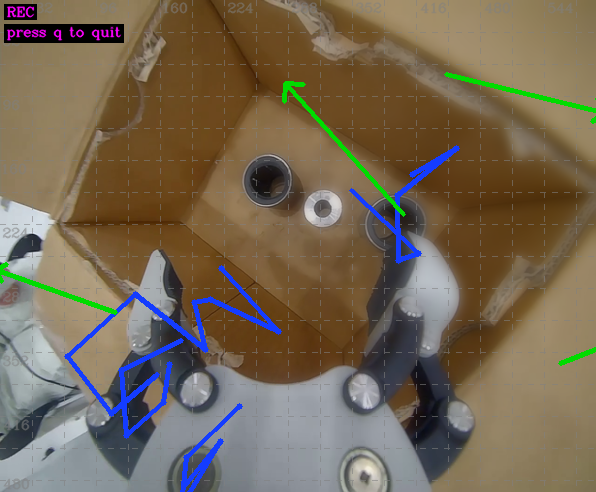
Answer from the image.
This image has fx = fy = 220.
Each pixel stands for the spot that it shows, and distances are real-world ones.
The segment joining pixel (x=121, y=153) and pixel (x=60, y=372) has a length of sixty-five centimetres.
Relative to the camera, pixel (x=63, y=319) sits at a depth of eighteen centimetres.
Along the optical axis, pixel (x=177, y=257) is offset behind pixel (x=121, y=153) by five centimetres.
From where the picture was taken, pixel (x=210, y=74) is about twenty-one centimetres away.
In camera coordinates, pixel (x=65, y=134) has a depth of fifteen centimetres.
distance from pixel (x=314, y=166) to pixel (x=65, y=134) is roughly twenty-three centimetres
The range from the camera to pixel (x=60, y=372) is forty-nine centimetres.
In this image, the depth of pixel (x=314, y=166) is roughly twenty-seven centimetres.
